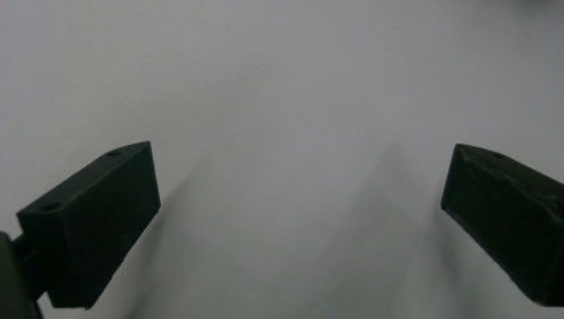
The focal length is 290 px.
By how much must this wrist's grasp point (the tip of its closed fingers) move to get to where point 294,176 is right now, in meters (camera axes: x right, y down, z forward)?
(-0.005, 0.005, 0.003)

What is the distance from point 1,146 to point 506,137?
0.694ft

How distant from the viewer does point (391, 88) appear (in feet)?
0.449

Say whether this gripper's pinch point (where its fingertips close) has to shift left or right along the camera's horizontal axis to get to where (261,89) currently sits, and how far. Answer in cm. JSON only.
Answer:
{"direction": "left", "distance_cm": 1.9}

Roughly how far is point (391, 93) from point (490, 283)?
85 mm

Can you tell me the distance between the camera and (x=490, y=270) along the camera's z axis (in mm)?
101

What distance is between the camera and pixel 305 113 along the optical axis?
128mm

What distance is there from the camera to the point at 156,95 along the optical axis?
12.9cm

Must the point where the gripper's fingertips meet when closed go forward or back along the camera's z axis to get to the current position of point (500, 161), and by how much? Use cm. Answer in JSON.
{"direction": "back", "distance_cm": 3.5}

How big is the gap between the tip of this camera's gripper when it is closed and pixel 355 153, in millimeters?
23

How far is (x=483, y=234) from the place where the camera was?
0.249 ft

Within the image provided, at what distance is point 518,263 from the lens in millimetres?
66

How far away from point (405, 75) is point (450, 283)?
0.311ft

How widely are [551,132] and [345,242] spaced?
0.370ft

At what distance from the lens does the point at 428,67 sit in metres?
0.145

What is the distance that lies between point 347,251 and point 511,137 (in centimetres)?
9.4

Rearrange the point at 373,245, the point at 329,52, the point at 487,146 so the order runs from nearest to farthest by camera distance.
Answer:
the point at 373,245 < the point at 487,146 < the point at 329,52

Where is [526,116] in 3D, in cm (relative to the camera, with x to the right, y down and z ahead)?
(11.5, -2.0, 13.5)

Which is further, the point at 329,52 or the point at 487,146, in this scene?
the point at 329,52

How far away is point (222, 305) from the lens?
3.62 inches

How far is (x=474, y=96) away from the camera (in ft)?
0.453

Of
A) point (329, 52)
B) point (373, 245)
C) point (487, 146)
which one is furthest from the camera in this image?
point (329, 52)

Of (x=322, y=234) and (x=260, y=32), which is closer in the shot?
(x=322, y=234)

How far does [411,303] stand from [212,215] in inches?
2.92

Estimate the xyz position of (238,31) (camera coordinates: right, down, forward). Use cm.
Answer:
(-2.2, -6.6, 14.8)

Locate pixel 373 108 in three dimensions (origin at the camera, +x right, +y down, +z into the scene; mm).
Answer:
(41, -23, 131)

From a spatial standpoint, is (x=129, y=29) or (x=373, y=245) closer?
(x=373, y=245)
